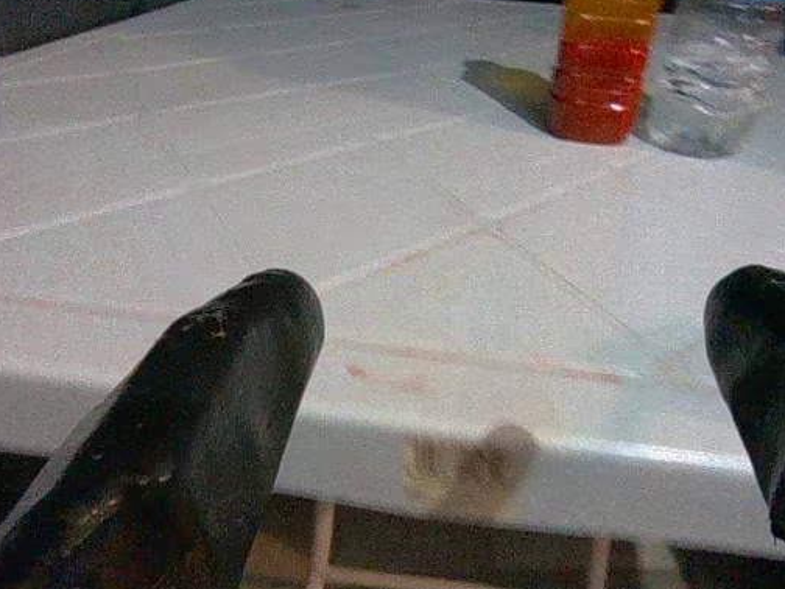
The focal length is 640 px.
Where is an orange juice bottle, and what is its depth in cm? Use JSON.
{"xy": [609, 19], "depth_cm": 34.2}
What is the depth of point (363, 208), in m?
0.280
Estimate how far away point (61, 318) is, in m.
0.204
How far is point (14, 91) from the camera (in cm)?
39.3
